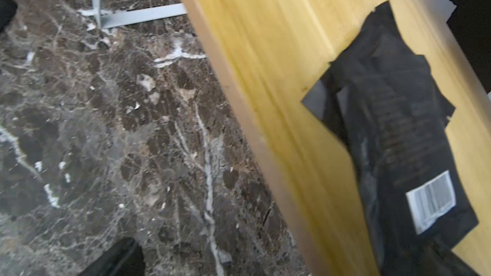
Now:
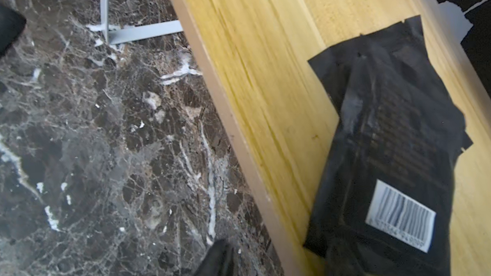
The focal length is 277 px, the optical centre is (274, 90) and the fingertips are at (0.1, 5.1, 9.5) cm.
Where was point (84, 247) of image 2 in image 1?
[84, 223]
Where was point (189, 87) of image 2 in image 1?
[182, 70]
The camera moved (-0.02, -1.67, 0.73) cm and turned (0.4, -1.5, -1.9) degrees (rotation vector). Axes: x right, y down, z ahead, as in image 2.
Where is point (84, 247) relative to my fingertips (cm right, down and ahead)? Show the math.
In image 1: (84, 223)
Lens distortion: small
Without the rotation = (84, 223) rotated by (-0.4, 1.5, 1.9) degrees = (90, 217)
Parallax in y = 217 − 247 = -30 px
Pixels from centre = 217 − 90 = 127 px
Depth = (focal length × move down − pixels from centre × move ahead) ÷ parallax = (277 × (-1.67) − 127 × 0.73) ÷ (-30) = (-462.59 − 92.71) ÷ (-30) = -555.3 ÷ (-30) = 18.5 cm
Right of the camera ≈ -12.8 cm
Down from the camera ≈ 9.8 cm
From the fingertips = (right, down, depth) − fingertips = (-12.8, 9.8, 18.5) − (0.1, 5.1, 9.5) = (-12.9, 4.7, 9.0) cm
Would closing now pinch that exact spot? no
